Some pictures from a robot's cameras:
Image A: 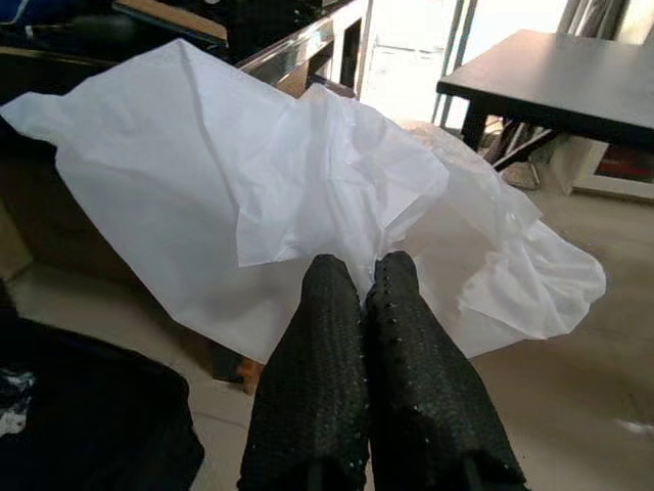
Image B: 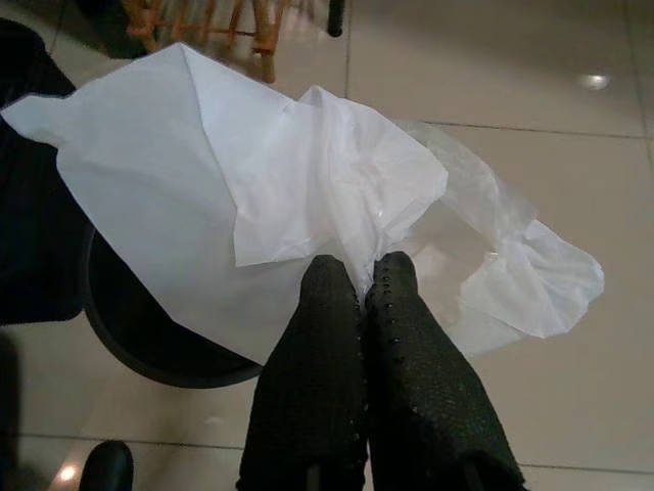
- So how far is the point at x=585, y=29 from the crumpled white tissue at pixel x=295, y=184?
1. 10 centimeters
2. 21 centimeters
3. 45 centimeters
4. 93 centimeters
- 4. 93 centimeters
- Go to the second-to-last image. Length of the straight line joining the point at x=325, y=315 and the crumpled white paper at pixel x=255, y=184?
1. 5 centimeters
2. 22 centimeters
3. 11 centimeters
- 1. 5 centimeters
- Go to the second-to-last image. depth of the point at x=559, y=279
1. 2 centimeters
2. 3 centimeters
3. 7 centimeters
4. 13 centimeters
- 4. 13 centimeters
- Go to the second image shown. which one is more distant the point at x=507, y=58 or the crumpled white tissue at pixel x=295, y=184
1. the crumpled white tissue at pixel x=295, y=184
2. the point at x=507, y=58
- 2. the point at x=507, y=58
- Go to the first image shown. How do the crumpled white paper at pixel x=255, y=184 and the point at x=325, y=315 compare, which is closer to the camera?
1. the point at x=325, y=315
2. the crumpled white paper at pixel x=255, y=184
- 1. the point at x=325, y=315
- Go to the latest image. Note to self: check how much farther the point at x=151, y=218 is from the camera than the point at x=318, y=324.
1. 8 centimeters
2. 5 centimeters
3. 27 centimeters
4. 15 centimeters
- 2. 5 centimeters
